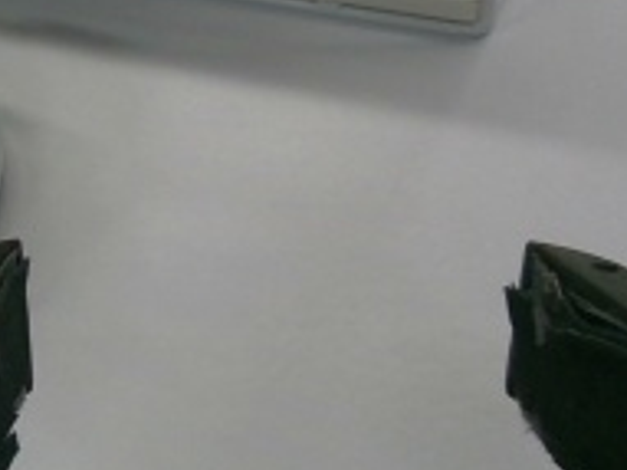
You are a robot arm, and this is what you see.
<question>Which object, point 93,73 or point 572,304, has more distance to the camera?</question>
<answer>Point 93,73.</answer>
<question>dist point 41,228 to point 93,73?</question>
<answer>~7.6 centimeters.</answer>
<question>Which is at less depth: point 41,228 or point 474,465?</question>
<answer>Point 474,465.</answer>
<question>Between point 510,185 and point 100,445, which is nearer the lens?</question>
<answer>Point 100,445.</answer>
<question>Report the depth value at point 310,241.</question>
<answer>~22.2 centimeters.</answer>
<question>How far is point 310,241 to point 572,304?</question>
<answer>~13.5 centimeters.</answer>
